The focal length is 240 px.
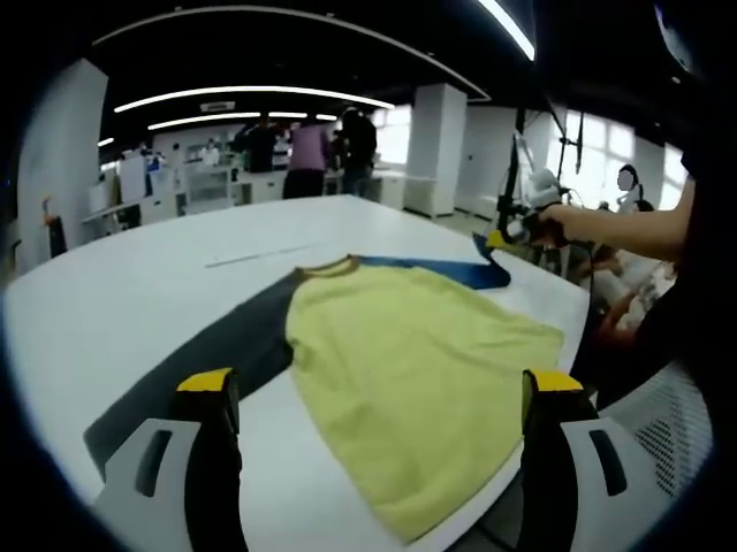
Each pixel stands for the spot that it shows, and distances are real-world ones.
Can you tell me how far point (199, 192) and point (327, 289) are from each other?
7.061 feet

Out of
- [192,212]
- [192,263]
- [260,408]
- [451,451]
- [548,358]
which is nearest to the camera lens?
[451,451]

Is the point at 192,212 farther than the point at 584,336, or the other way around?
the point at 192,212

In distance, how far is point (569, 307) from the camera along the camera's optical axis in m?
0.40

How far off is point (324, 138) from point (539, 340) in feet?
8.27

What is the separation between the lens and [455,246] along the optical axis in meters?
0.66

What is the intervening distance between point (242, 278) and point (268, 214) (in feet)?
1.68

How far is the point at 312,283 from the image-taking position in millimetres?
403

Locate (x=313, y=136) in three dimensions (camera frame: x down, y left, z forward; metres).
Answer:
(-1.345, 0.643, 2.108)

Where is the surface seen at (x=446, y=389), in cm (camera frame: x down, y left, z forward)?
(12.8, -7.3, 23.6)

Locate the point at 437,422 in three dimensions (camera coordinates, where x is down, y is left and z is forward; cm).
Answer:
(14.4, -5.6, 19.7)

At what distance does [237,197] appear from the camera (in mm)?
2037

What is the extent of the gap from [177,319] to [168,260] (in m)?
0.29

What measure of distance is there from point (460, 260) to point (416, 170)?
4292 mm

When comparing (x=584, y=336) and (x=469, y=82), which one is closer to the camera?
(x=584, y=336)

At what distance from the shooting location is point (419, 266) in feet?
1.69

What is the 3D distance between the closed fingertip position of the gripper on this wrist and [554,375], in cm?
9.2

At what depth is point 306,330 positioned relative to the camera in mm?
296

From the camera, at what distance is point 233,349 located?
0.25 meters

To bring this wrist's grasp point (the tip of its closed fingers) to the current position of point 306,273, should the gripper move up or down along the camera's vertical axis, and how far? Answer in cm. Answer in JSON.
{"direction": "up", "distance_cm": 4.7}

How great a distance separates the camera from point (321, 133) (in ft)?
7.09

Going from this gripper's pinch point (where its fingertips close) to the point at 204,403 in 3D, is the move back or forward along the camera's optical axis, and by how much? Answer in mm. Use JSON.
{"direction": "back", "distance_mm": 61}

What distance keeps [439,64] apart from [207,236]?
3.94 metres

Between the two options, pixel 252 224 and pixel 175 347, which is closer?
pixel 175 347

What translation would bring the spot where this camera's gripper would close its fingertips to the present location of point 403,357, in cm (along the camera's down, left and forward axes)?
(5.1, -3.2, 15.4)

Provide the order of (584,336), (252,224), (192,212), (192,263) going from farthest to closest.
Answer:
1. (192,212)
2. (252,224)
3. (192,263)
4. (584,336)

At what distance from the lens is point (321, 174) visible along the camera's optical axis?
7.345ft
